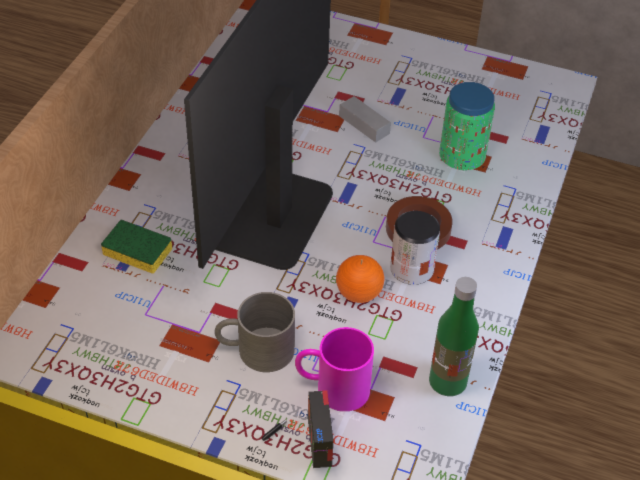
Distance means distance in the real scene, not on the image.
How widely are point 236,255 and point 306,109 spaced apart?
0.406 m

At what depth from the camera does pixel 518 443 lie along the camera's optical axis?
243.6 cm

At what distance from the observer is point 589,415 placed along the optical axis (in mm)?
2491

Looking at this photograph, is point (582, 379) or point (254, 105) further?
point (582, 379)

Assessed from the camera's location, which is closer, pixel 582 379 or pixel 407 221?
pixel 407 221

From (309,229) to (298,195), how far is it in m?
0.085

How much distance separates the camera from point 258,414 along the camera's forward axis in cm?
165.3

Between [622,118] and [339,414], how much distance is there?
163.2 cm

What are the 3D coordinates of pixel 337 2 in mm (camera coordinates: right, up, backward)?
(57, 771, -3546)

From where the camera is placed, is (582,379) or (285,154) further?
(582,379)

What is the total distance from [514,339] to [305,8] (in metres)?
1.170

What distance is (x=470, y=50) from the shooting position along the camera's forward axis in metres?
2.270

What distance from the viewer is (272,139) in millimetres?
1754

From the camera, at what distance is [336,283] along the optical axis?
70.48 inches

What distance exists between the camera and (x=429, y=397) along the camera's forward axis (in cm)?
168.2

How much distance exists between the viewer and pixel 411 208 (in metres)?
1.937

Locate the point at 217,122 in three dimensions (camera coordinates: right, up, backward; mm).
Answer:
(-144, 165, -1531)
